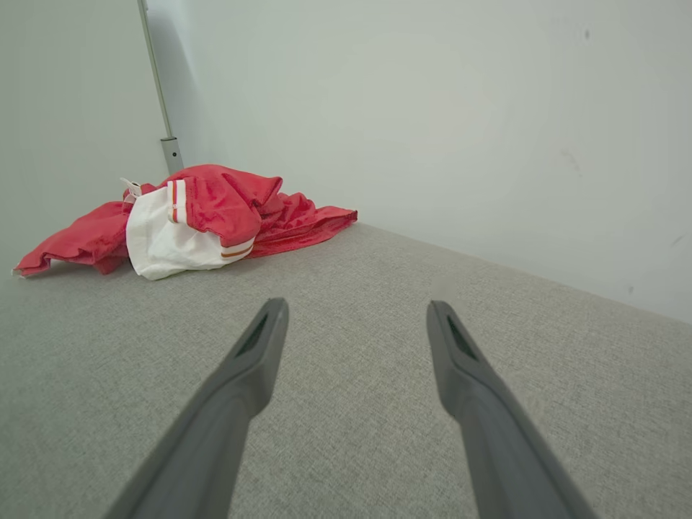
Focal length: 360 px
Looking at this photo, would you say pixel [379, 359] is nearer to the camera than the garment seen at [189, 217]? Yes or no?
Yes
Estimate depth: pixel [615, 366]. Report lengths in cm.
25
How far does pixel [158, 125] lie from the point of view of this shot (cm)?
103
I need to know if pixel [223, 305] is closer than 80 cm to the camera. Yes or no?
Yes
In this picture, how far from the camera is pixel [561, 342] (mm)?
275
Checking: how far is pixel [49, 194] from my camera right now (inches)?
35
